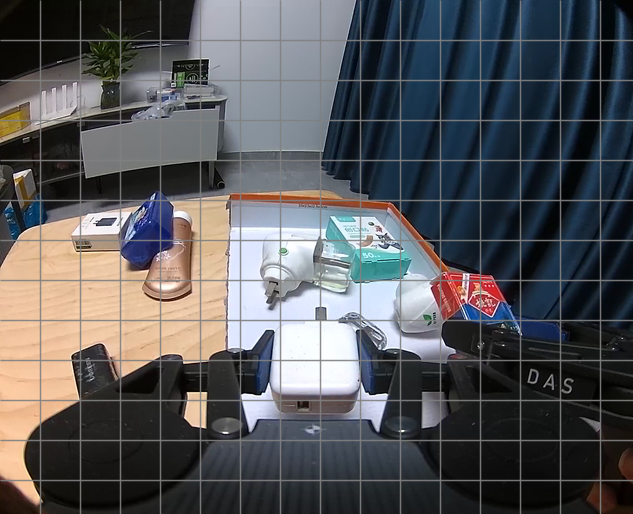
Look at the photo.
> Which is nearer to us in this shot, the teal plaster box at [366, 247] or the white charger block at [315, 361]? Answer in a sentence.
Comparing how far the teal plaster box at [366, 247] and the white charger block at [315, 361] are from the camera, the nearer is the white charger block.
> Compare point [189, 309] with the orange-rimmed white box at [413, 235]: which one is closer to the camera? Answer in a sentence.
Out of point [189, 309] and the orange-rimmed white box at [413, 235], closest to the camera is point [189, 309].
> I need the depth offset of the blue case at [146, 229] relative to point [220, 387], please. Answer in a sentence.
Measured from the camera, the blue case at [146, 229] sits behind point [220, 387] by 192 millimeters.
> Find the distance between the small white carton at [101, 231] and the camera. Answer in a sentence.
The small white carton at [101, 231] has a depth from the camera of 291 millimeters.
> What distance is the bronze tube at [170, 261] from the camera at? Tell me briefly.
The depth of the bronze tube at [170, 261] is 282 millimeters.
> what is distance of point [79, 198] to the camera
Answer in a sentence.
Seen from the camera, point [79, 198] lies at a depth of 1096 millimeters.
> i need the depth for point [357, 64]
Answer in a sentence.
Seen from the camera, point [357, 64] lies at a depth of 1297 millimeters.
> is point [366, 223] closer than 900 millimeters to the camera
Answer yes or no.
yes
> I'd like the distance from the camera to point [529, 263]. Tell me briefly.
The distance from the camera to point [529, 263] is 826 millimeters.
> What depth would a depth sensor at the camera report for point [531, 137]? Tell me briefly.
Point [531, 137] sits 711 millimeters from the camera.
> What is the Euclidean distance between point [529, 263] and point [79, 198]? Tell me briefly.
The distance of point [529, 263] from point [79, 198] is about 1977 millimeters.
